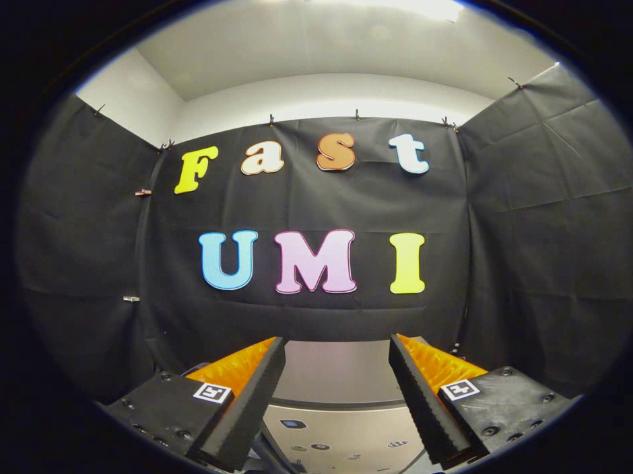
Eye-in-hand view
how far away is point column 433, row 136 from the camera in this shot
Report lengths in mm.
Approximately 1073mm.

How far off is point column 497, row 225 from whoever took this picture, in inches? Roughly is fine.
Approximately 30in.

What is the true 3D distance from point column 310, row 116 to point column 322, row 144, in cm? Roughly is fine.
Approximately 42cm.

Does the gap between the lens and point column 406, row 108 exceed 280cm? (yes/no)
No.

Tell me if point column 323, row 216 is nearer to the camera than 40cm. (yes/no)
No.

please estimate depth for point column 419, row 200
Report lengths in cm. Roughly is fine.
Approximately 98cm.

